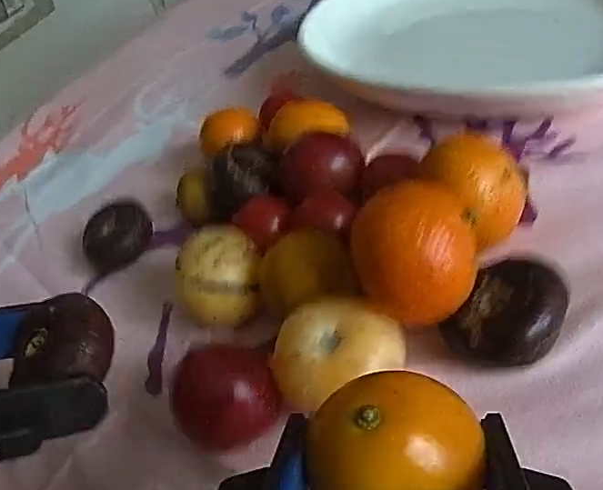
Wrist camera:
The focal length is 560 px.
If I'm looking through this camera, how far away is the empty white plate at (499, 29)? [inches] Around 13.6 in.
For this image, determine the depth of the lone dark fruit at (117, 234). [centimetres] Around 27.2 cm.
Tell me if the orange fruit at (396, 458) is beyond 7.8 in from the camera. No.
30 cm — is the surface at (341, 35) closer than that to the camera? No.
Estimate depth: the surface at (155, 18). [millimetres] Around 555 mm.
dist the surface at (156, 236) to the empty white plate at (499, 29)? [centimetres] Around 25.9 cm.
